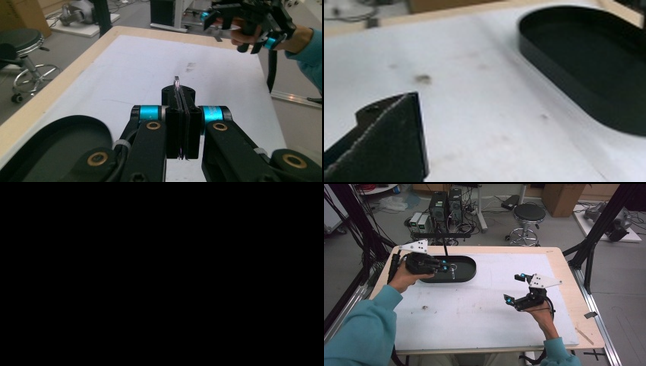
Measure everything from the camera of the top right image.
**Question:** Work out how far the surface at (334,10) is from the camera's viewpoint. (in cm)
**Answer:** Somewhere near 237.9 centimeters.

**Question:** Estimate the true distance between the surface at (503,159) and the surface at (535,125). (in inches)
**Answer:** Straight line: 2.2 inches.

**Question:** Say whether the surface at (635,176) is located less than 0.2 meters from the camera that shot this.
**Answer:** No

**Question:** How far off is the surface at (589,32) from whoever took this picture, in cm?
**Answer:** Its depth is about 53.5 centimeters.

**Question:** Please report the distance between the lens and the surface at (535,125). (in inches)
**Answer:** The depth is 14.2 inches.

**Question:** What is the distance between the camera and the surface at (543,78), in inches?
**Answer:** The surface at (543,78) sits about 17.2 inches away.

